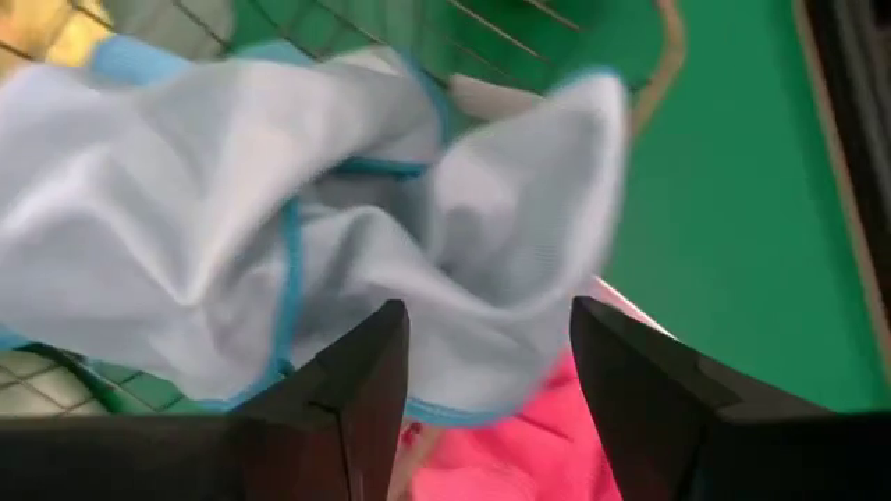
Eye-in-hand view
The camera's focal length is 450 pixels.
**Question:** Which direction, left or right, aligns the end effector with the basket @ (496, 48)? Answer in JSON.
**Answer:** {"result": "right"}

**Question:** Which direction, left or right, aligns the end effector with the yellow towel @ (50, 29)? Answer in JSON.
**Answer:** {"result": "left"}

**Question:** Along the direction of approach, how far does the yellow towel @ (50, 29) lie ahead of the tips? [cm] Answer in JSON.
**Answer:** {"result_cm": 14.9}

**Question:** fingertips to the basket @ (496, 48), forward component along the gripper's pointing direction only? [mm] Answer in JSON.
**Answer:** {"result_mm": 206}

